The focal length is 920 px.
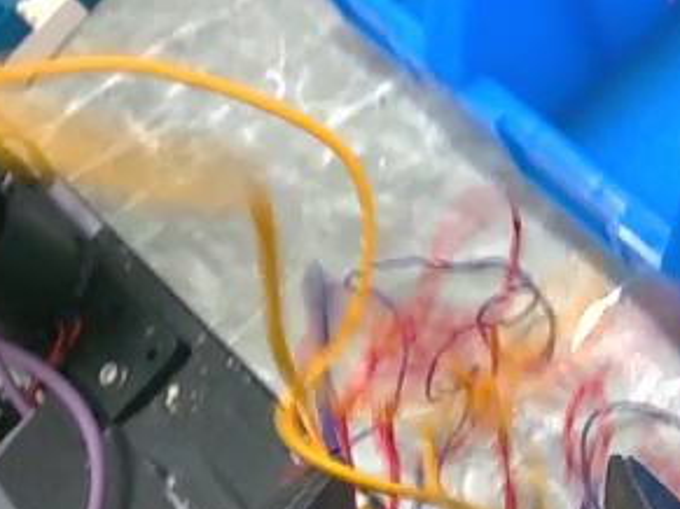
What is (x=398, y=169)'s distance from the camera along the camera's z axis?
461 mm

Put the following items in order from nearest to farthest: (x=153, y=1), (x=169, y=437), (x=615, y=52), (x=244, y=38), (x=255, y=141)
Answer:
(x=615, y=52)
(x=169, y=437)
(x=255, y=141)
(x=244, y=38)
(x=153, y=1)

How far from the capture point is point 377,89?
19.54 inches

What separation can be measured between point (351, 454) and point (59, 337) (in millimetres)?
186

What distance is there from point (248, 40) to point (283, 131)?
0.08 meters

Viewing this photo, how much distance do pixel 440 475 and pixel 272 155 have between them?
215mm

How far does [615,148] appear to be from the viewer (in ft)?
1.31

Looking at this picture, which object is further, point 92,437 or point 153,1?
point 153,1

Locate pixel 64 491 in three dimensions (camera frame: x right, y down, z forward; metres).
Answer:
(-0.130, 0.114, 0.456)

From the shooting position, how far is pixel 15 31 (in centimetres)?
65.3

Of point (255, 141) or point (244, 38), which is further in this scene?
point (244, 38)

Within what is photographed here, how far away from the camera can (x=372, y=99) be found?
1.624 ft

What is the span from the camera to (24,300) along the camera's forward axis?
48.3 centimetres

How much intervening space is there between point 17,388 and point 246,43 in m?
0.23

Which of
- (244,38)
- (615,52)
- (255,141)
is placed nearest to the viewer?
(615,52)

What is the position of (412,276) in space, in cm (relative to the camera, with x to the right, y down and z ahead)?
(3.4, 1.0, 42.3)

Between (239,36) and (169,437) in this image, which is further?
(239,36)

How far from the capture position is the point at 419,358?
1.311 feet

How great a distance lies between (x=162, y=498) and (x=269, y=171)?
17.9 centimetres

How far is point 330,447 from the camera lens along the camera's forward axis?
1.308ft

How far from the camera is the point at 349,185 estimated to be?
471 mm

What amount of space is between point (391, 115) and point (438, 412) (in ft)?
0.56

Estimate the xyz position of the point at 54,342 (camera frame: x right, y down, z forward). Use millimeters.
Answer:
(-143, 47, 500)
